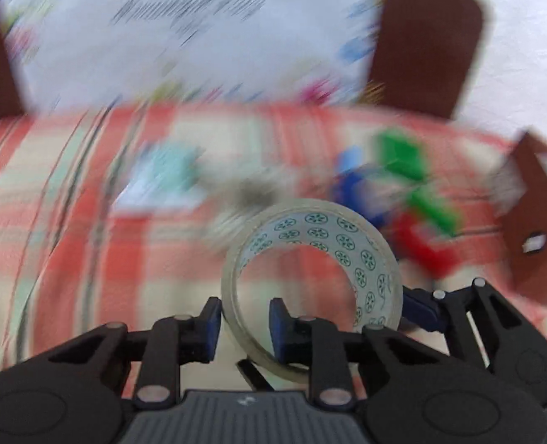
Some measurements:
farther from camera: the printed white cover at [191, 29] or the red checked tablecloth at [45, 214]?

the printed white cover

farther from camera: the spot at [191, 170] or the spot at [485, 117]?

the spot at [485, 117]

farther from camera: the spot at [35, 129] or the spot at [300, 295]?

the spot at [35, 129]

farther from camera: the spot at [373, 166] or the spot at [232, 355]?

the spot at [373, 166]

what depth is the spot at [278, 122] at

34.0 cm

how far apart the spot at [232, 355] and the printed white cover at [191, 29]

34.0 cm

